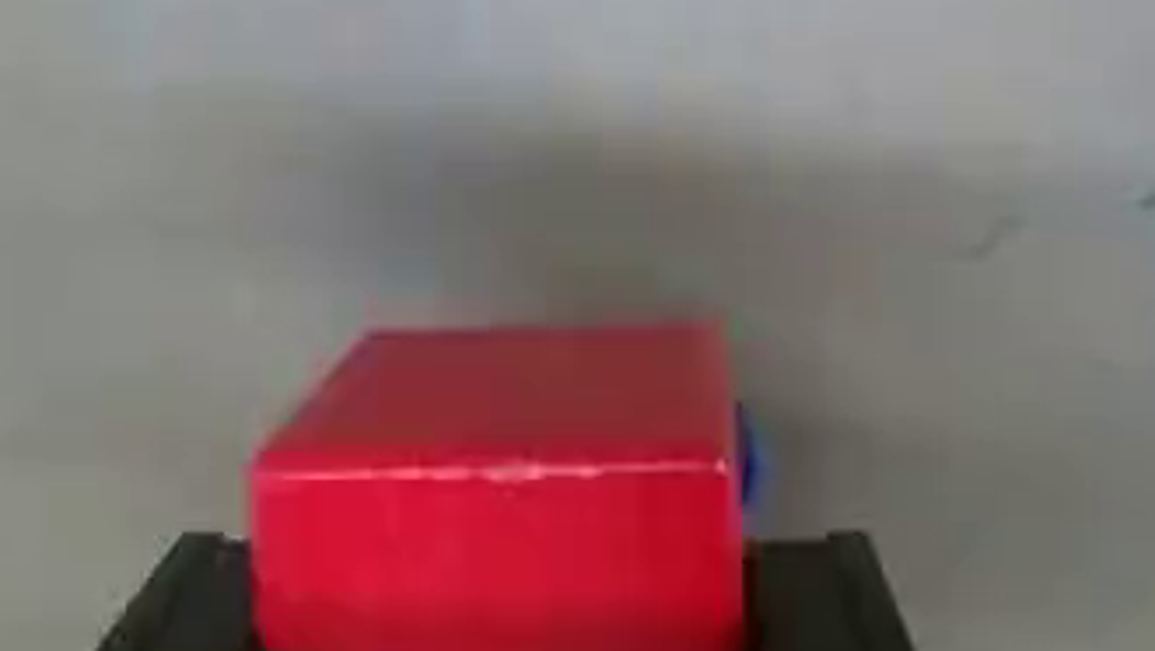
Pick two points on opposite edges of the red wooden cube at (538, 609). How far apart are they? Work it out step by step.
True size ≈ 4.6 cm
Opposite edges: (254, 614), (744, 606)
Size in pixels = √((744 - 254)² + (614 - 606)²) = 490 px
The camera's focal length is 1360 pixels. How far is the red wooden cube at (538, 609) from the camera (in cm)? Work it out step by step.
Depth = focal length × true size / size in pixels = 1360 × 4.6 / 490 = 12.8 cm
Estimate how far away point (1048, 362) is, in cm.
26.6
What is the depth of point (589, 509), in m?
0.126
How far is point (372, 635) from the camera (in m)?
0.128
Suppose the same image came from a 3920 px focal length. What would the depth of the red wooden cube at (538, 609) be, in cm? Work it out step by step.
Depth = focal length × true size / size in pixels = 3920 × 4.6 / 490 = 36.8 cm
